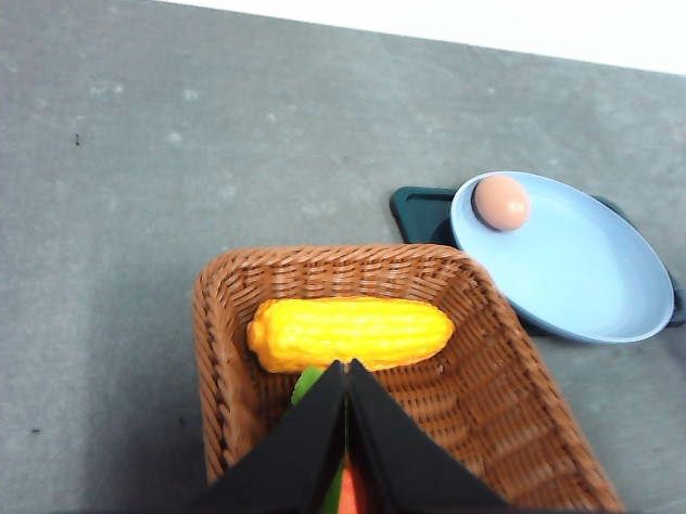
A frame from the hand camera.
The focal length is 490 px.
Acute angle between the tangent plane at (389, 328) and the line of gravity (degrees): 66 degrees
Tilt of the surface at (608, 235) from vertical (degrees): 55 degrees
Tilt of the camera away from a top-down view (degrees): 44 degrees
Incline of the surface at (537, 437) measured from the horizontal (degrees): 62 degrees
